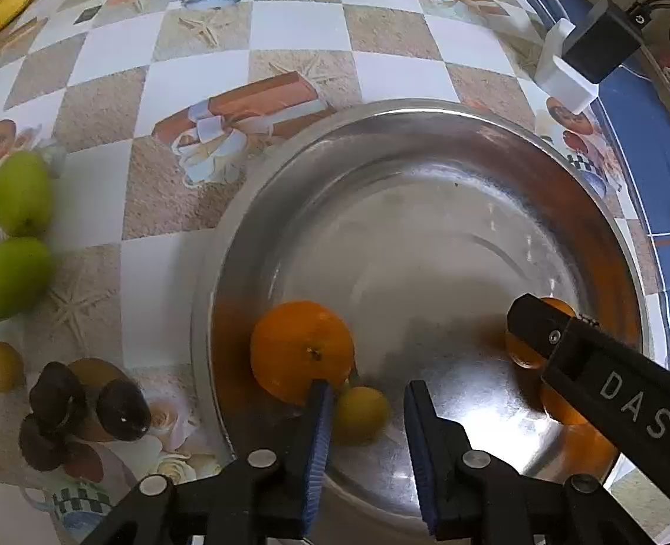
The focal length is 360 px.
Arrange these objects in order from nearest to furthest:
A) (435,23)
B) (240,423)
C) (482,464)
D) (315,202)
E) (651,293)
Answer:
(482,464) < (240,423) < (315,202) < (651,293) < (435,23)

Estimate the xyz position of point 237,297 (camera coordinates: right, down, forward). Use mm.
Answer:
(-39, 10, 139)

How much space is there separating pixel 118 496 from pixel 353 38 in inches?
11.94

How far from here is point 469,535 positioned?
0.060 meters

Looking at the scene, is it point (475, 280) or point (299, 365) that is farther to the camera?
point (475, 280)

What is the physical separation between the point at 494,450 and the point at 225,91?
0.815ft

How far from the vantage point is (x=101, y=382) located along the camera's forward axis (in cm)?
14.1

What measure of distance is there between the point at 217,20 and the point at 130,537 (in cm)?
28.0

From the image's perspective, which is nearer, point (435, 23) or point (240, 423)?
point (240, 423)

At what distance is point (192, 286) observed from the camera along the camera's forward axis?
0.523 ft

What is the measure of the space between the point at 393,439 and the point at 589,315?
0.461ft

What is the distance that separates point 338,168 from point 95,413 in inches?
6.51

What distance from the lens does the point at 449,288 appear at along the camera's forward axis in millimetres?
176

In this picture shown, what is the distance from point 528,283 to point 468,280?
0.131ft

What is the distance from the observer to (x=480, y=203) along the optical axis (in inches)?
7.46

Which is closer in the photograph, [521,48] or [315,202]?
[315,202]

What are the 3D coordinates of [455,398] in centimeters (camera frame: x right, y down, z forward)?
(5.8, 6.2, 16.3)

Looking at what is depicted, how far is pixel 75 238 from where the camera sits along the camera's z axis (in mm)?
156

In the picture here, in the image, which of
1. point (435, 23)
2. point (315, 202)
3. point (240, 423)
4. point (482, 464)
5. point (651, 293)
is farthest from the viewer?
point (435, 23)

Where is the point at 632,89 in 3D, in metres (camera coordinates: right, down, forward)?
(0.342, -0.226, 0.278)

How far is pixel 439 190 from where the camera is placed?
187 mm

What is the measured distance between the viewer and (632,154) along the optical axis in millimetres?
239

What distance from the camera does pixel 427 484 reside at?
0.238 feet
